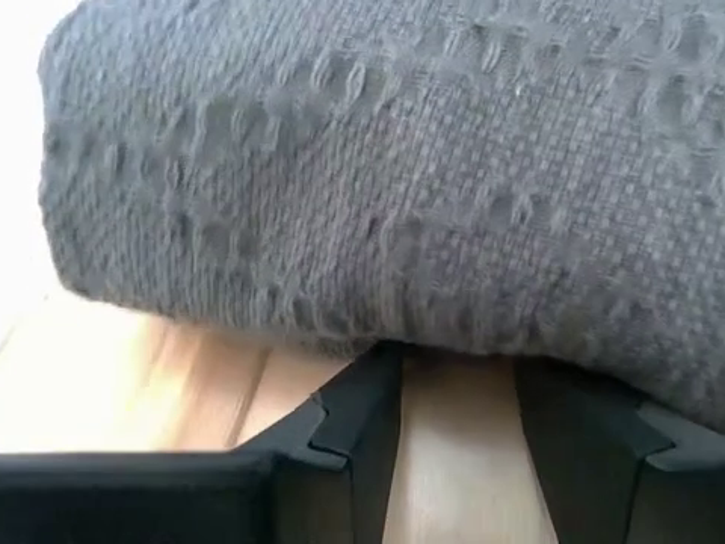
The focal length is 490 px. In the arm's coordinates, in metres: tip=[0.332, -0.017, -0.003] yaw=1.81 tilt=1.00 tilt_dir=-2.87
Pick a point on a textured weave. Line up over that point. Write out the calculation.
Textured weave: at (574, 180)
Where the gripper would land: (464, 361)
Error right in the picture ~ 0.015 m
Error up in the picture ~ 0.002 m
Picture right, in the arm's axes = (cos(yaw), sin(yaw)) = (cos(1.81), sin(1.81)) = (-0.237, 0.972)
Picture up, in the arm's axes = (-sin(yaw), cos(yaw)) = (-0.972, -0.237)
Move = error right * picture right + error up * picture up = 0.015 * (-0.237, 0.972) + 0.002 * (-0.972, -0.237) = (-0.005, 0.014) m
Target = tip + move = (0.332, -0.017) + (-0.005, 0.014) = (0.327, -0.003) m
Length of the move = sqrt((-0.005)**2 + 0.014**2) = 0.015 m
Lined up to begin with (within 0.02 m)? 0.015 < 0.02, so yes
